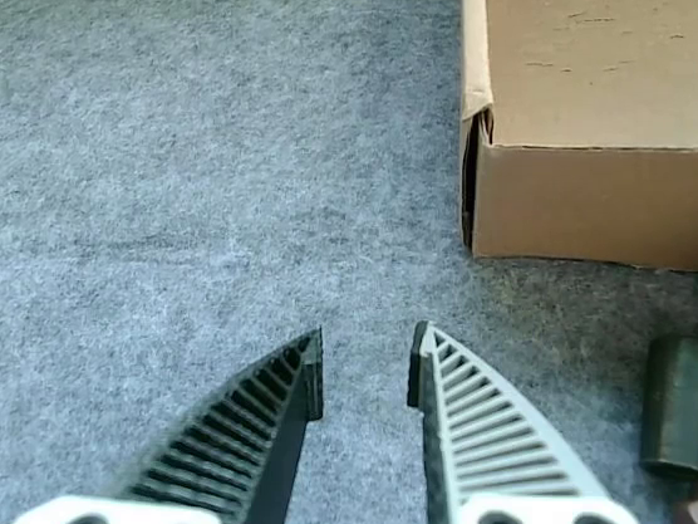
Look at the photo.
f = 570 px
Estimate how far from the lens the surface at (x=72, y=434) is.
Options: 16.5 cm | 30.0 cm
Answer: 16.5 cm
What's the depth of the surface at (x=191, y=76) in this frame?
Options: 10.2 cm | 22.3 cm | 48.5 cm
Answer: 22.3 cm
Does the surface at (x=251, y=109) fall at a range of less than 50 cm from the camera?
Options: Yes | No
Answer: Yes
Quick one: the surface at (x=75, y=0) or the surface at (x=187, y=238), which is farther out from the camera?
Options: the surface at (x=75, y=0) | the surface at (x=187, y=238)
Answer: the surface at (x=75, y=0)
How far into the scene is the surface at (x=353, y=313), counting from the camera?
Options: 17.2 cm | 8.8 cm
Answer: 17.2 cm
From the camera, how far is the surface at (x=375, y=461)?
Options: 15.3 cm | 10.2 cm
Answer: 15.3 cm
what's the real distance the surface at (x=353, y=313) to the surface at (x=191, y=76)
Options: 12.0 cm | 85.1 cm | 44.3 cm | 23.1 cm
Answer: 12.0 cm
